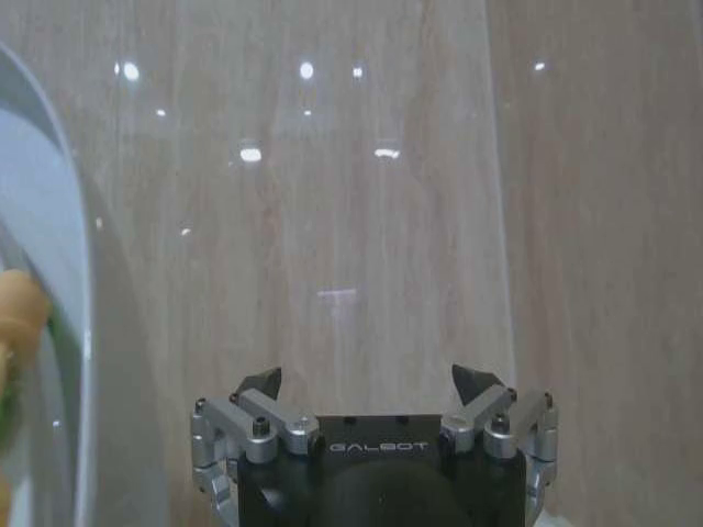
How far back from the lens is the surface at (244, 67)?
~43.1 centimetres

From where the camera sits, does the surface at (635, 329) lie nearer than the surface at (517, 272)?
yes

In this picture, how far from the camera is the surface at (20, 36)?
~41.7 centimetres

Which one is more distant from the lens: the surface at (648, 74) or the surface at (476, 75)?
the surface at (476, 75)

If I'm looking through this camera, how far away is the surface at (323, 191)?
~42.4 centimetres

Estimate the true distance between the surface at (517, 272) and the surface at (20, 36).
~61.5 centimetres

